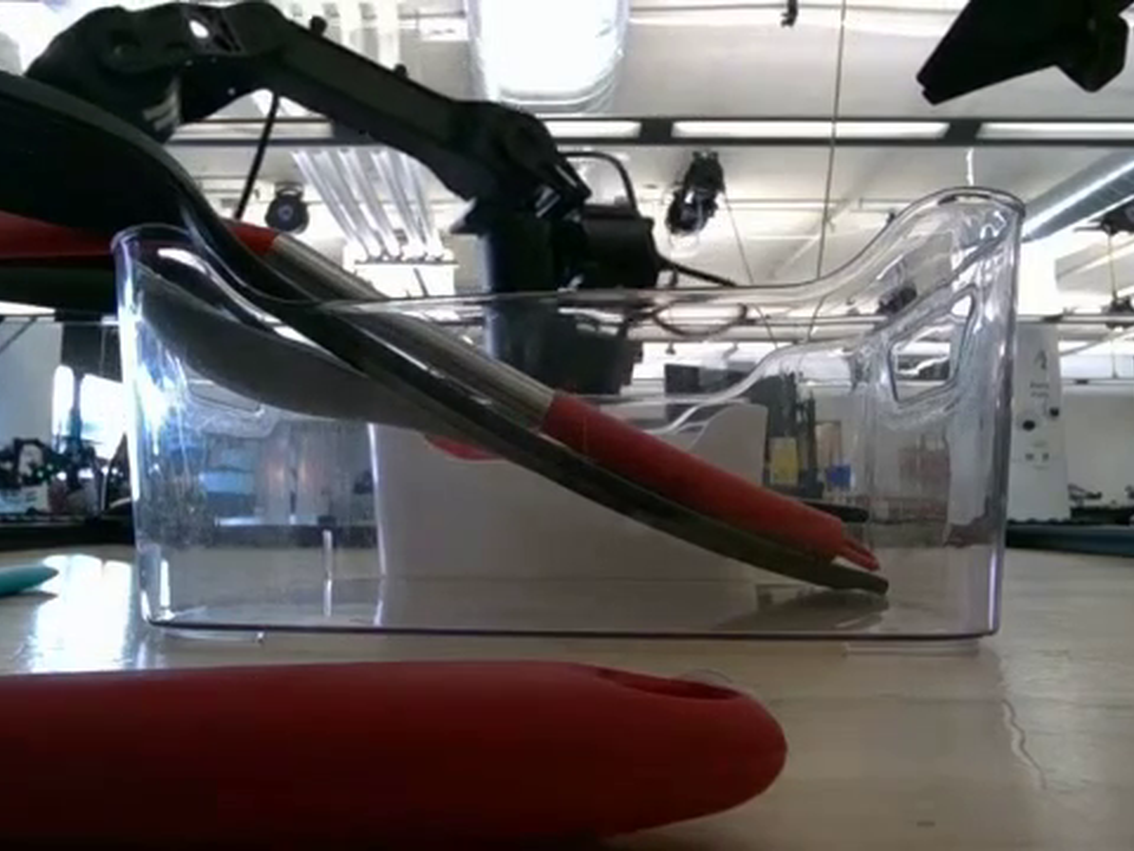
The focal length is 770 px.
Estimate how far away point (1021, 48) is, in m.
0.43
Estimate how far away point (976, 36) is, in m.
0.41
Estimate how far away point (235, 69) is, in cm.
50.7
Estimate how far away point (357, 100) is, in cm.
51.4
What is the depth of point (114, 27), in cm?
43.9
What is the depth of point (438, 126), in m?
0.53
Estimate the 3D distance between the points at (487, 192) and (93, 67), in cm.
25.7
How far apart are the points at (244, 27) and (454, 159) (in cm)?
15.4
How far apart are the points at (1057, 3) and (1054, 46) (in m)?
0.04
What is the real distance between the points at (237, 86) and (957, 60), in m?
0.44
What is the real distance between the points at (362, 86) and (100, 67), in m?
0.16
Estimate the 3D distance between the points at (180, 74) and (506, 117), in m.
0.22
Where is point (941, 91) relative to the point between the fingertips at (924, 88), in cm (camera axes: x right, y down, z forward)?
1.1, 0.0, 0.2
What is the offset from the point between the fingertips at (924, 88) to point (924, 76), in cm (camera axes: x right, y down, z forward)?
-0.6, -0.2, -1.1
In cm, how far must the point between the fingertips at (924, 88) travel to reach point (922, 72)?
1.3
